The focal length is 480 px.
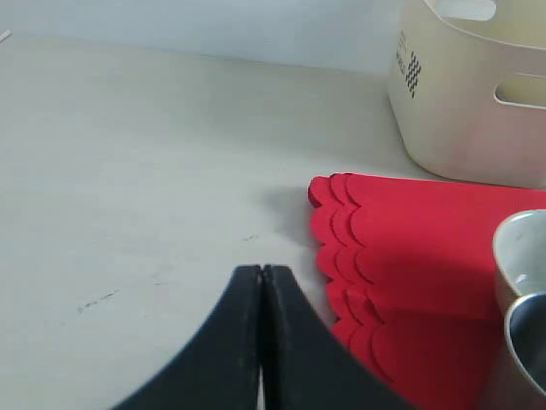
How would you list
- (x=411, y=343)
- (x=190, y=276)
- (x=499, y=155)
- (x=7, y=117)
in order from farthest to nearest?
(x=7, y=117) > (x=499, y=155) > (x=190, y=276) > (x=411, y=343)

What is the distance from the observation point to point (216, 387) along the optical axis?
0.069 metres

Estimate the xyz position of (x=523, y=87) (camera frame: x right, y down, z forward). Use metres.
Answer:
(0.290, -0.136, 0.561)

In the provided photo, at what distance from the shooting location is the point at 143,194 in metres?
0.412

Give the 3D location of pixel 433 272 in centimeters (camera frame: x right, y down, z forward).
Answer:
(11.9, 5.0, 36.6)

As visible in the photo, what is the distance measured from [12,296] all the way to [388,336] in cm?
24.7

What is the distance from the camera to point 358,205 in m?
0.401

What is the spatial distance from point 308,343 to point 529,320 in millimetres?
226

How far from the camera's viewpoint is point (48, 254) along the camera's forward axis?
35.0 cm

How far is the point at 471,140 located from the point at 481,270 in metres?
0.128

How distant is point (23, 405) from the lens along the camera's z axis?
0.268 meters

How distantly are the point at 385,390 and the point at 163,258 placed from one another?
303mm

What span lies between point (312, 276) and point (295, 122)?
226mm

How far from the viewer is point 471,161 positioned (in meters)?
0.456

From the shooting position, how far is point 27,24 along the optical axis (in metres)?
0.639

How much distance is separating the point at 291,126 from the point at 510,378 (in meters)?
0.348

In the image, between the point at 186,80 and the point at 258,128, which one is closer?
the point at 258,128

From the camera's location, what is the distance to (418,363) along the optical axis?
308mm

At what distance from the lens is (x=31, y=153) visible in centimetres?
44.0

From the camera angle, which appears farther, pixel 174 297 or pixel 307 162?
pixel 307 162

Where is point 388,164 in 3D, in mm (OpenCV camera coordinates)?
(117, -41, 488)

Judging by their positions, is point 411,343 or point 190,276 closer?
point 411,343

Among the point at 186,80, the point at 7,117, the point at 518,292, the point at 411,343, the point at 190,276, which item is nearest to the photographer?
the point at 518,292
